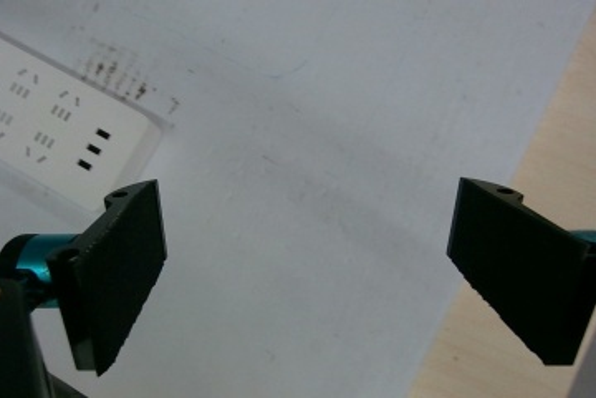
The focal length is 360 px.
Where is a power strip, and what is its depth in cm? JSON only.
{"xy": [60, 130], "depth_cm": 28.4}
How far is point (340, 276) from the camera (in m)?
0.29
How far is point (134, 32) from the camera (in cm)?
32.3
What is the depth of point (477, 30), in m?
0.31
